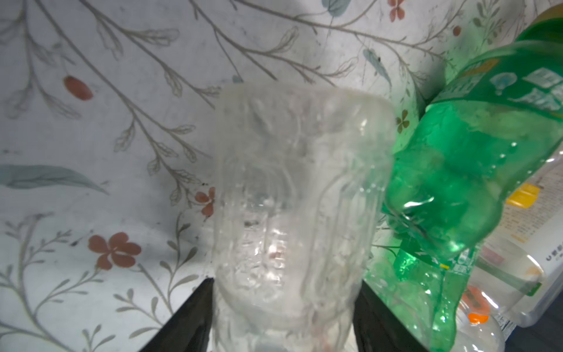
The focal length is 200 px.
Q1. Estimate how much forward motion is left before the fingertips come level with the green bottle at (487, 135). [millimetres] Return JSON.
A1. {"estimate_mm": 34}

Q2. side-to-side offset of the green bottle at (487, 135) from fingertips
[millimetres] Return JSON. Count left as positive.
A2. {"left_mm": -104}

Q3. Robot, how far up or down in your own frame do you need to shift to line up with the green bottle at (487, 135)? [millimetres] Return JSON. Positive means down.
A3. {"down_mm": -61}

